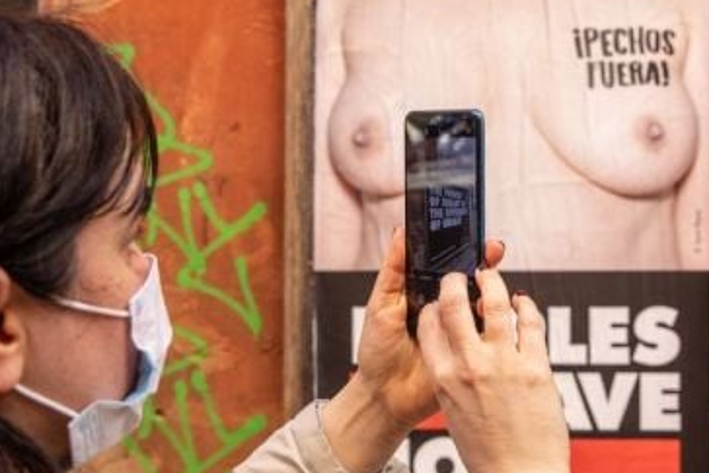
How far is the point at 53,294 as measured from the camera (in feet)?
4.49

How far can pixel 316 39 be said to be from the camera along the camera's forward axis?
12.5 feet

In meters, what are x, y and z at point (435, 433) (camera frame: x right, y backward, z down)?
(0.21, -3.77, 0.50)

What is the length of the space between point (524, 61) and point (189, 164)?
3.03 feet

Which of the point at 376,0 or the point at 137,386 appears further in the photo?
the point at 376,0

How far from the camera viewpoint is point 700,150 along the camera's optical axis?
3683 millimetres

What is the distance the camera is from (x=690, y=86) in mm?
3691

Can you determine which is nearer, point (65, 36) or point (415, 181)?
point (65, 36)

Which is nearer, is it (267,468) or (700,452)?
(267,468)

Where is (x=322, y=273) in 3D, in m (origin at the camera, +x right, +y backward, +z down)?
(-0.08, -3.79, 0.09)

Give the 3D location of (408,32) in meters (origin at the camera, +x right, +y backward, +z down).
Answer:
(0.14, -3.79, -0.53)

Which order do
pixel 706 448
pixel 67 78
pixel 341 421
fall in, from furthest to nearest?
1. pixel 706 448
2. pixel 341 421
3. pixel 67 78

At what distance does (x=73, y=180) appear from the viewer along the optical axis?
1315mm

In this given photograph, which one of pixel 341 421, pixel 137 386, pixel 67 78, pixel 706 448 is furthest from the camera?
pixel 706 448

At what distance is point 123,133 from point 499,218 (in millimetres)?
2471

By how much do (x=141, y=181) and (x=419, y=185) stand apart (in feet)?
1.66

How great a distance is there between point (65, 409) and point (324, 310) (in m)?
2.35

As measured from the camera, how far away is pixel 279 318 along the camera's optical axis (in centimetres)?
384

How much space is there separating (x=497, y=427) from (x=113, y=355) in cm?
40

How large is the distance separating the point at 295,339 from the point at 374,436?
1778mm

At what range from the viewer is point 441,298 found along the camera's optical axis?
1638 mm

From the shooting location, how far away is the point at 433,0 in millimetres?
3795

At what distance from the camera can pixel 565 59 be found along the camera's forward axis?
3740 millimetres
